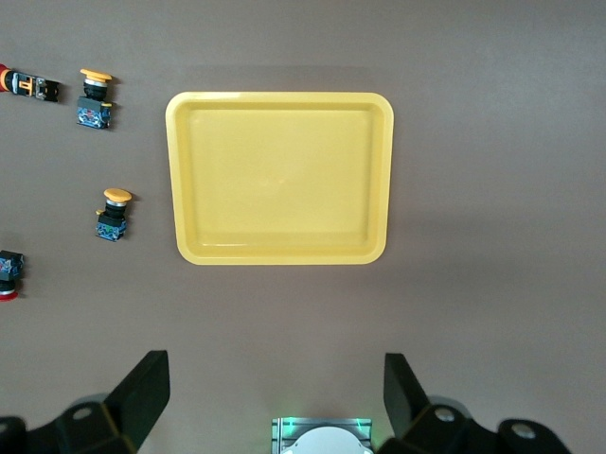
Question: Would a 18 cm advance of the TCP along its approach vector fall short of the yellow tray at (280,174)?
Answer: Yep

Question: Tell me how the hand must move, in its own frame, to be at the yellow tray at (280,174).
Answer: Left: 2.4 cm, up: 9.6 cm, forward: 43.3 cm

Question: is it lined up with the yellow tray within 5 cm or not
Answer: Nope

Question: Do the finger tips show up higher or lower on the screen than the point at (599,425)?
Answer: Higher

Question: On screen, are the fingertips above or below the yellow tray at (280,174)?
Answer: Below

